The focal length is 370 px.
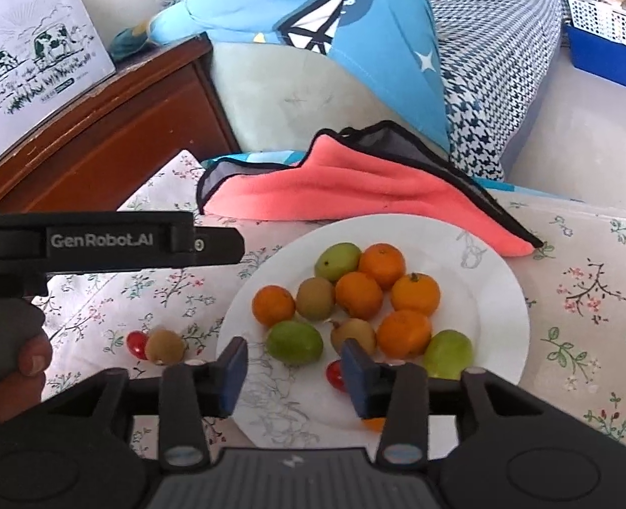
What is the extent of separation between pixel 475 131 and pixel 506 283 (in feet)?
0.86

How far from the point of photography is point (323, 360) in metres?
0.23

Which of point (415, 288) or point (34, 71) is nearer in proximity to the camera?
point (415, 288)

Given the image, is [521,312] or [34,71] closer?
[521,312]

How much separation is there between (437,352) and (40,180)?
412 mm

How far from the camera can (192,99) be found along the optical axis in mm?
455

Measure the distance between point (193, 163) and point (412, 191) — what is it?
288mm

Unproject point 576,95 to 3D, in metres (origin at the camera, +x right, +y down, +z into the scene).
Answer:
(0.979, -0.582, 1.021)

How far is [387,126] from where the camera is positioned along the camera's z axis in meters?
0.34

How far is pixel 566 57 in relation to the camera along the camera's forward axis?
123.5 centimetres

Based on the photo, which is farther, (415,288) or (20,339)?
(415,288)

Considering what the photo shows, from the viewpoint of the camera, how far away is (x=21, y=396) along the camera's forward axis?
0.12 meters

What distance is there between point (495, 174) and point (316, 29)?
12.71 inches

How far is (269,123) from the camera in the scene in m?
0.47

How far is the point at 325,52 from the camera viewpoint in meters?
0.34

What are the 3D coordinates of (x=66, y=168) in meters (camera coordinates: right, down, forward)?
(-0.277, -0.099, 0.345)

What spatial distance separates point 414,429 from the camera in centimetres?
6.5

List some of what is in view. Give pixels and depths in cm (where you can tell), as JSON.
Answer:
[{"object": "kiwi", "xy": [165, 346], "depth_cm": 25.0}, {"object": "milk carton box", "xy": [23, 58], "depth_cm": 29.2}, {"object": "small red tomato", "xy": [336, 375]}, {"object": "white plate", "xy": [492, 283], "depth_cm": 22.3}, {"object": "pink towel", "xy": [347, 183], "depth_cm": 32.6}]
